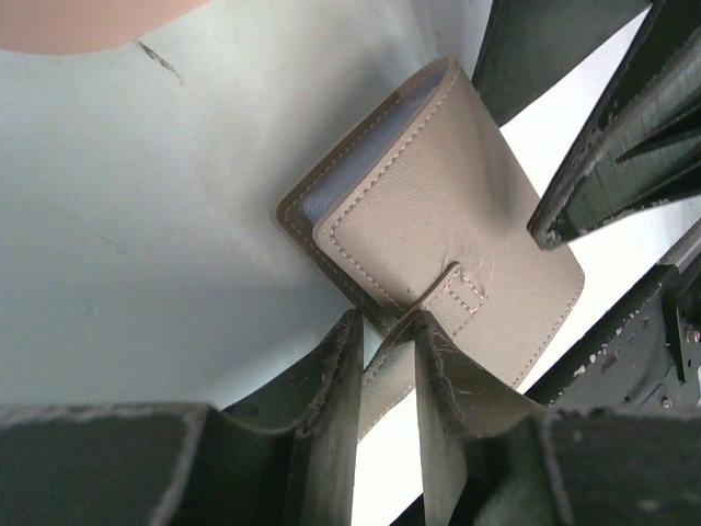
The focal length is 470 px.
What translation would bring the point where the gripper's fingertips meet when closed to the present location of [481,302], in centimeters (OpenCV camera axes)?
(3.2, -0.5, 0.5)

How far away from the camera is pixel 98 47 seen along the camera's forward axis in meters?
0.116

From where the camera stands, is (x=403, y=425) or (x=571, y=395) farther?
(x=571, y=395)

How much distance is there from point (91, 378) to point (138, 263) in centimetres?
2.9

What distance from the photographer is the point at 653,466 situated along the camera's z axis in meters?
0.029

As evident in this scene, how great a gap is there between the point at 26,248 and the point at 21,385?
3.0 centimetres

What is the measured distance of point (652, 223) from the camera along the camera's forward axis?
0.299 metres

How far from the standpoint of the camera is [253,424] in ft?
0.230

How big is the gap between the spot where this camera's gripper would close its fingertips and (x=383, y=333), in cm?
0.6

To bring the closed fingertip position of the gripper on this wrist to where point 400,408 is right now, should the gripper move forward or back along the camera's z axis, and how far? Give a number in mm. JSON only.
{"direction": "forward", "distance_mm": 24}

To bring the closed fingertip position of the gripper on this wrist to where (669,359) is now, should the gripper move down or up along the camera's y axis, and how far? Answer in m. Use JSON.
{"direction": "down", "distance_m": 0.050}

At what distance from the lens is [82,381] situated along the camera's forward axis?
11.6 centimetres

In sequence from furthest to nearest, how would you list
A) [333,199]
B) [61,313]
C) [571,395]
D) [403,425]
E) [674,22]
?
[571,395]
[403,425]
[333,199]
[61,313]
[674,22]

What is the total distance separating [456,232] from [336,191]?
0.039 meters

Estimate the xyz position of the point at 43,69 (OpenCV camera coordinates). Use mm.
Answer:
(-68, -43, 110)

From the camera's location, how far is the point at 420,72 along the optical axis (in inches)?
5.95

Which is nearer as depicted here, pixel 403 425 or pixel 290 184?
pixel 290 184

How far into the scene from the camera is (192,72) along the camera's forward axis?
12.8cm

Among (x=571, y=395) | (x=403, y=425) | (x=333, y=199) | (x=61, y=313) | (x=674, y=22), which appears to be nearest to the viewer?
(x=674, y=22)

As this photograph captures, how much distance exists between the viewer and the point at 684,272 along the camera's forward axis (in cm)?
32.3

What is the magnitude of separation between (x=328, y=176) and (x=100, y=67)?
6.3cm

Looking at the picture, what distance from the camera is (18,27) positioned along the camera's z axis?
0.352 feet

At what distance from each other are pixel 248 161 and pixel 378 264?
4.7 centimetres

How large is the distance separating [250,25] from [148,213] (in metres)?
0.061

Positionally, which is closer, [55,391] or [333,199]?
[55,391]

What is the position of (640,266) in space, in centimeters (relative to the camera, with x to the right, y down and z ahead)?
(18.9, 0.2, 28.9)

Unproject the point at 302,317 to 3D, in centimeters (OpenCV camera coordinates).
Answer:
(-1.4, 1.7, 14.9)
